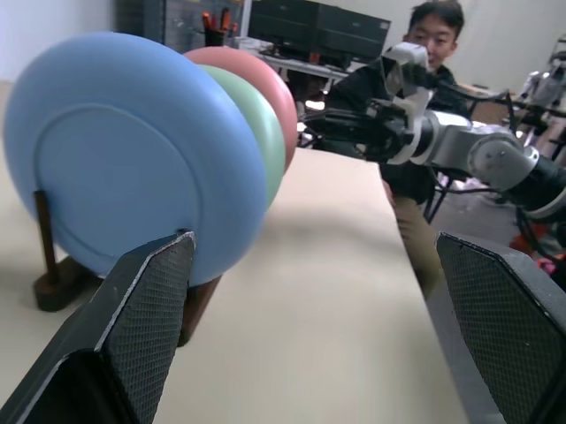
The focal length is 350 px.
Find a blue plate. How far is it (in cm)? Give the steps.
Location: (140, 150)
Endpoints: (41, 55), (229, 266)
Span in pixels = sqrt((229 - 41)**2 + (266 - 55)**2) = 283 px
Actual span ~ 17.4 cm
Depth = focal length * actual span / span in pixels = 350 * 17.4 / 283 = 21.5 cm
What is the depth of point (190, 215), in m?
0.225
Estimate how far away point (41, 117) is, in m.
0.209
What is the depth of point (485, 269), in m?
0.077
